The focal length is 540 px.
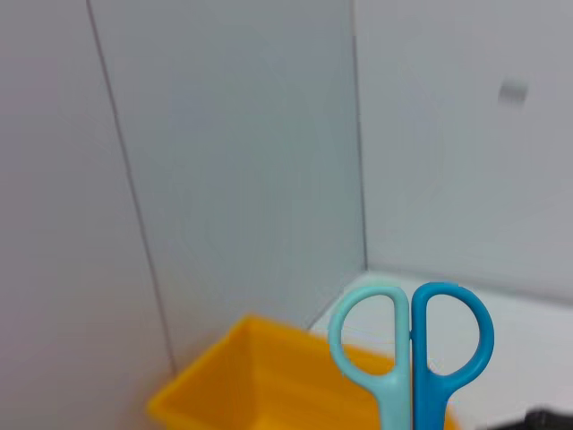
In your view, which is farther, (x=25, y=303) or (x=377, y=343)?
(x=377, y=343)

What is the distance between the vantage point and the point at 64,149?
38.4 cm

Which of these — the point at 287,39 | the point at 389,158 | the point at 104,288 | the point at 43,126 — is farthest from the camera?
the point at 389,158

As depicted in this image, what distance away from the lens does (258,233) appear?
58.8cm

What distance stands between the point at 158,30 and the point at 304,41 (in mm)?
218

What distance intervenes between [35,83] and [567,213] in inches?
23.53

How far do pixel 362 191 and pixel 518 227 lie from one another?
21.1 cm

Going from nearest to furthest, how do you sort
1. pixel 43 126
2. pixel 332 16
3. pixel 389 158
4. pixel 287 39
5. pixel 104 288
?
pixel 43 126, pixel 104 288, pixel 287 39, pixel 332 16, pixel 389 158

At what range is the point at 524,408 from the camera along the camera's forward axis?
1.799 feet

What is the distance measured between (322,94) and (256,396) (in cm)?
35.4

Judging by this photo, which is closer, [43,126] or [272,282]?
[43,126]

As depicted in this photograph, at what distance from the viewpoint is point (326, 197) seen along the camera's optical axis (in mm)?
702

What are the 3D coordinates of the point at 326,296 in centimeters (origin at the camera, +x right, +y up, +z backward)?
(6.2, -10.6, -73.8)

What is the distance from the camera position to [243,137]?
0.543 meters

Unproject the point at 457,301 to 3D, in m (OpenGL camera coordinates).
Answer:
(0.234, -0.111, -0.729)

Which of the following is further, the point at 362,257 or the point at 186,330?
the point at 362,257

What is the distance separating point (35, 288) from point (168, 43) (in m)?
0.218

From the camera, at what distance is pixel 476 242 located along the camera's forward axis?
2.419ft

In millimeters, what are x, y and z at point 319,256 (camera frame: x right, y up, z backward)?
(50, -50, -707)

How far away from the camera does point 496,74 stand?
2.097 feet

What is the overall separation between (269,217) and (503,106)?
0.310 m

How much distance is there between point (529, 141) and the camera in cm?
65.3

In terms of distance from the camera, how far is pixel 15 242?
1.190 ft
